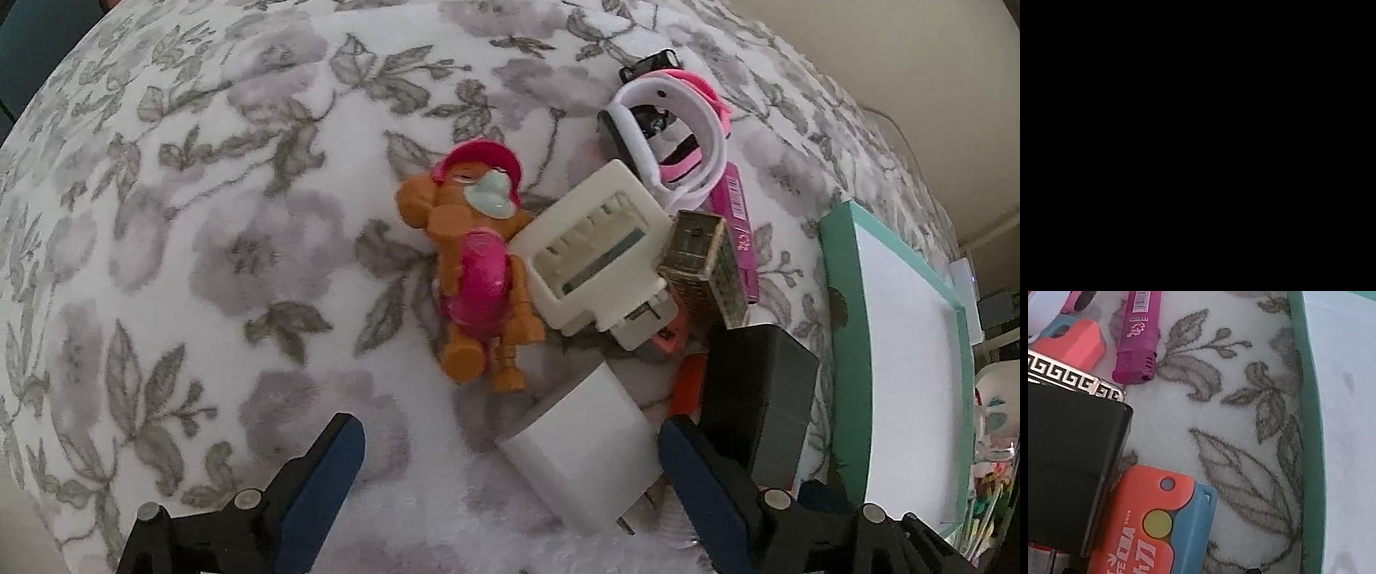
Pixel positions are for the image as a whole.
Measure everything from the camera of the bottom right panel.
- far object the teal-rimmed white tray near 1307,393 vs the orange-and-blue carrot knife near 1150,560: the teal-rimmed white tray
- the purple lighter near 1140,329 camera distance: 14.9 cm
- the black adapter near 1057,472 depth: 8.2 cm
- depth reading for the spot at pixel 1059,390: 8.8 cm
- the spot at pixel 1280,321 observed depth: 17.1 cm
